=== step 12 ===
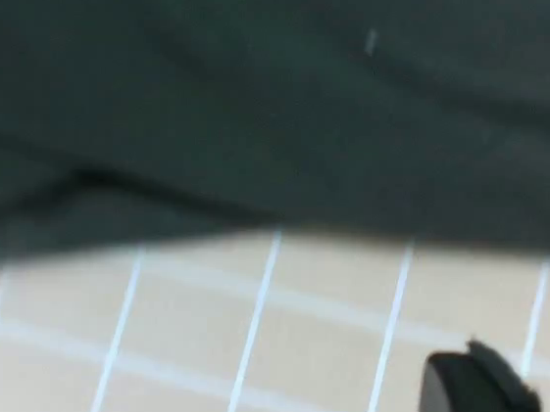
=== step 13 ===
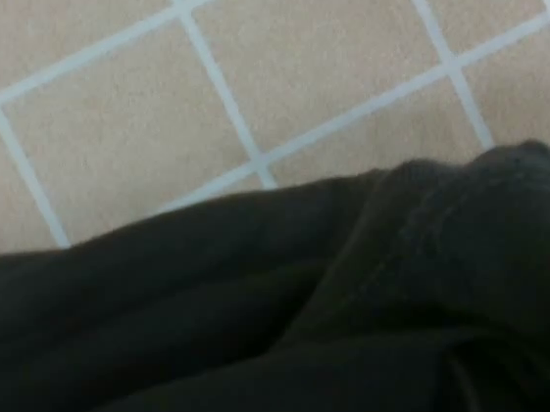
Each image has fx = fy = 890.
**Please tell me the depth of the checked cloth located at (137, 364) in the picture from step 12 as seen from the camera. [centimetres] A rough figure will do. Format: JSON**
{"value_cm": 33}

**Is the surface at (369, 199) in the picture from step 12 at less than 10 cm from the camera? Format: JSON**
{"value": false}

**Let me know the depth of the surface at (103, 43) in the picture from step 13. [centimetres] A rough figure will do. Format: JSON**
{"value_cm": 19}

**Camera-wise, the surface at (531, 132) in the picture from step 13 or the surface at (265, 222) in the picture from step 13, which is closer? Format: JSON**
{"value": "surface at (265, 222) in the picture from step 13"}

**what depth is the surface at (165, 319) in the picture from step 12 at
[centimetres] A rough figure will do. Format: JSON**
{"value_cm": 33}

